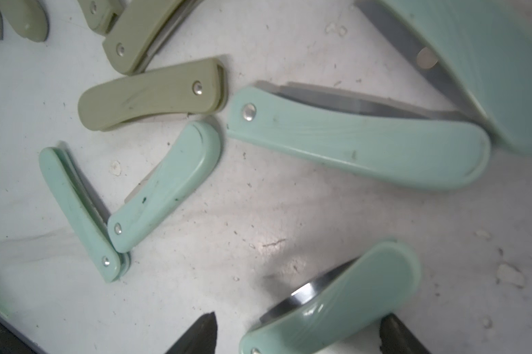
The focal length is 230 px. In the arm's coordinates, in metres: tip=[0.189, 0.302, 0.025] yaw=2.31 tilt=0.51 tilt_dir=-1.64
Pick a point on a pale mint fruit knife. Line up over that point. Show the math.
Pale mint fruit knife: pixel (339, 302)
Going straight down, the gripper lands at: (303, 319)
Offset right in the picture ~ 0.016 m
Offset up in the picture ~ 0.010 m
Picture right, in the arm's axes = (cos(yaw), sin(yaw)) = (cos(2.31), sin(2.31)) = (-0.674, 0.739)
Picture up, in the arm's axes = (-sin(yaw), cos(yaw)) = (-0.739, -0.674)
Move = offset right * picture right + offset up * picture up = 0.016 * (-0.674, 0.739) + 0.010 * (-0.739, -0.674) = (-0.018, 0.005) m
New position = tip + move = (0.189, 0.302) + (-0.018, 0.005) = (0.171, 0.307) m
Length of the move = sqrt((-0.018)**2 + 0.005**2) = 0.019 m
Lined up to begin with (within 0.02 m)? 0.019 < 0.02, so yes
